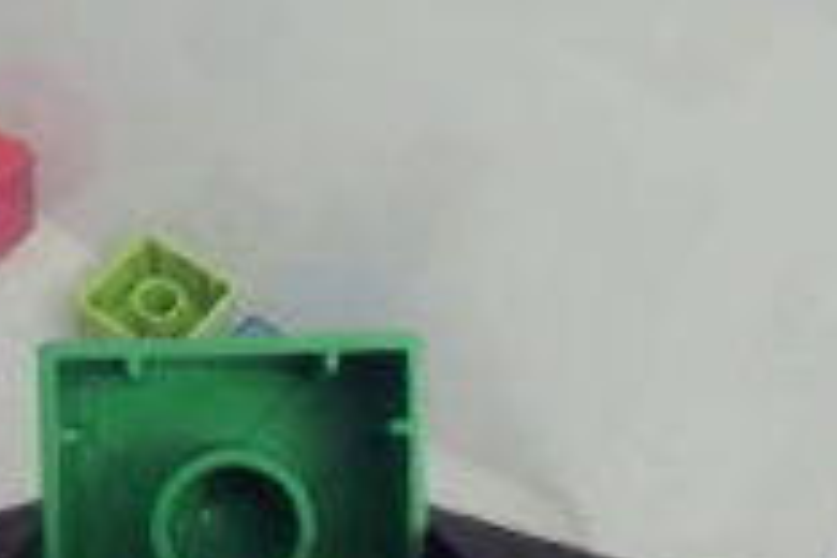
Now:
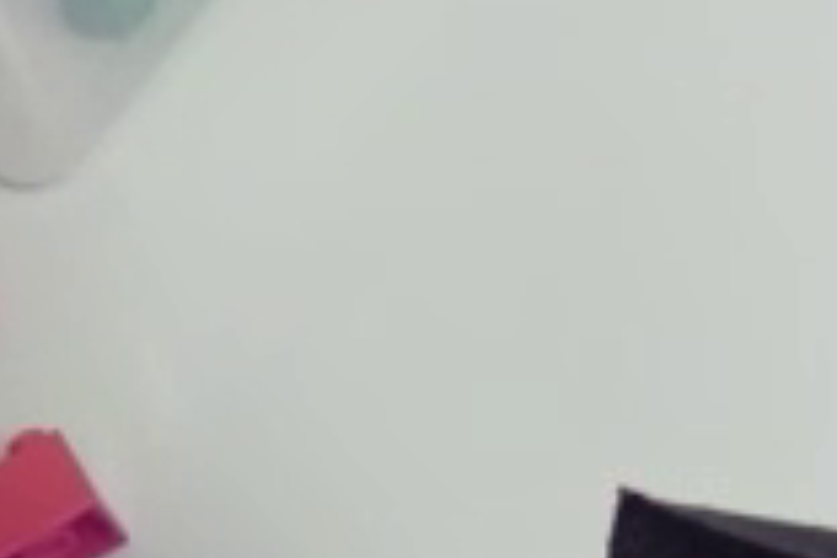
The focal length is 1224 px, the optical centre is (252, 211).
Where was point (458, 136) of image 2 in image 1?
out of view
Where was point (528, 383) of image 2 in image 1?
out of view
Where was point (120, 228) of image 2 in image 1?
out of view
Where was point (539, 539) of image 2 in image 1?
out of view
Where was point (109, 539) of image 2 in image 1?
out of view
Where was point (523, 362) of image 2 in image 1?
out of view
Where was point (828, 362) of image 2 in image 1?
out of view
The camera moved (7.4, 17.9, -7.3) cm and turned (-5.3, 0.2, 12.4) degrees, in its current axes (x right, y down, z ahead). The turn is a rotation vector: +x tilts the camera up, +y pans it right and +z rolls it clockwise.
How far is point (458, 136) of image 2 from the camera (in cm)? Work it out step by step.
Same point in image 1: out of view, so can't triangulate
Estimated depth ~ 31.0 cm
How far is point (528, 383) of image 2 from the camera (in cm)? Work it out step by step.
Same point in image 1: out of view, so can't triangulate
Estimated depth ~ 27.5 cm
